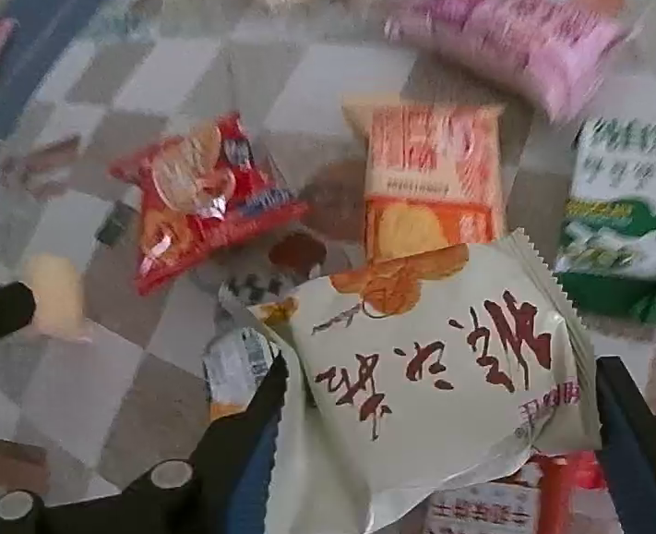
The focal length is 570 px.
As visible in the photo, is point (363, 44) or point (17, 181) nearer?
point (363, 44)

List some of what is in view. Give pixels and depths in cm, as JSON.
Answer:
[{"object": "cream packet", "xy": [433, 377], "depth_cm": 10.6}]

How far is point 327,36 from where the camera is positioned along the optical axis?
0.300 meters

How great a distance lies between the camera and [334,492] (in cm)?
10.7

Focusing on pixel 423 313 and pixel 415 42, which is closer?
pixel 423 313

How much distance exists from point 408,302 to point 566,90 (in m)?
0.138

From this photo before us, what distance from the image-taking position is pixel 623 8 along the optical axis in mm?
234

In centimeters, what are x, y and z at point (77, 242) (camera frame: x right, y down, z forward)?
(-14.3, -1.1, 30.1)

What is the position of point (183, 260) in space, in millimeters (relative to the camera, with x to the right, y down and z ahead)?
(-57, -2, 219)

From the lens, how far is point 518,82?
0.210 meters

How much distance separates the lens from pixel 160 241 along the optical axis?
0.218 meters

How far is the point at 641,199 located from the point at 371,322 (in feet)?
0.373

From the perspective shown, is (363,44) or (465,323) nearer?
(465,323)

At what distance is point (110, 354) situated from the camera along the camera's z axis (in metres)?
0.256

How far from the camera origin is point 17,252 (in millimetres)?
322

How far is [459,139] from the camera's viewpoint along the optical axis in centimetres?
19.8

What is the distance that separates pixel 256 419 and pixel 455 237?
110 millimetres

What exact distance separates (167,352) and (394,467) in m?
0.164
